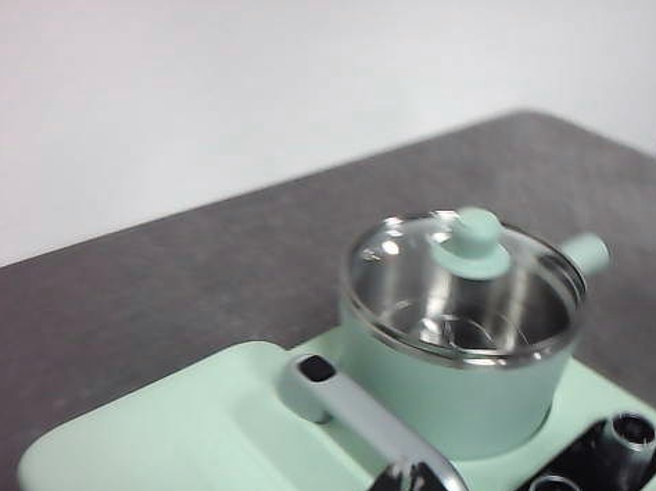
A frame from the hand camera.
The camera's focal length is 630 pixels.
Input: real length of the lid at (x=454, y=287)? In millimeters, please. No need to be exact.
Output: 159
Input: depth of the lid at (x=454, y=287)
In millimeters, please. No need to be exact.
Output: 469
